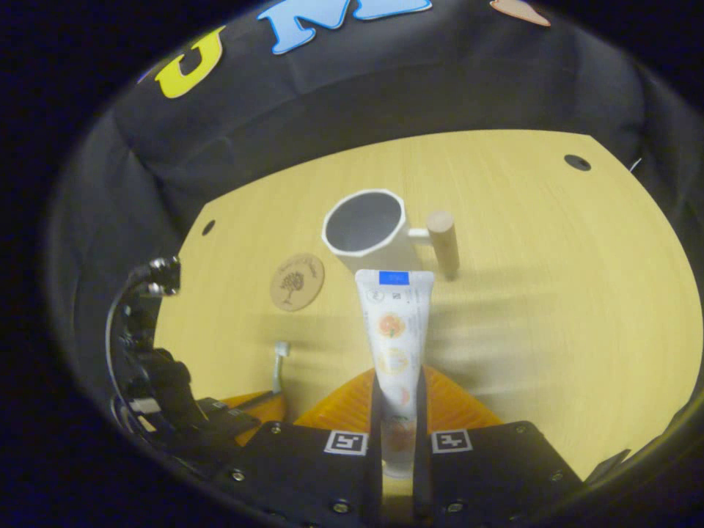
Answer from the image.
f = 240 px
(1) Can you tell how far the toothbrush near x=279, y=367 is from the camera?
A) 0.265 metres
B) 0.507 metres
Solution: A) 0.265 metres
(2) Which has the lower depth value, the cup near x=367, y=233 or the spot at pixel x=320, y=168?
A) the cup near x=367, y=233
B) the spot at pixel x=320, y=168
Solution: A) the cup near x=367, y=233
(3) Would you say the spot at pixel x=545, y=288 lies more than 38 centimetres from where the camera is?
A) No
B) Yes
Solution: A) No
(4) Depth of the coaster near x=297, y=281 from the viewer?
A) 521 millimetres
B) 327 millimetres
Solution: B) 327 millimetres
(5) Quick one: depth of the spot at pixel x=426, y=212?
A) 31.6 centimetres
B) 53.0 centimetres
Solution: A) 31.6 centimetres
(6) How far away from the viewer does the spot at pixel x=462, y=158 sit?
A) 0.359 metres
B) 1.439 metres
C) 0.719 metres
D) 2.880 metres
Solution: A) 0.359 metres
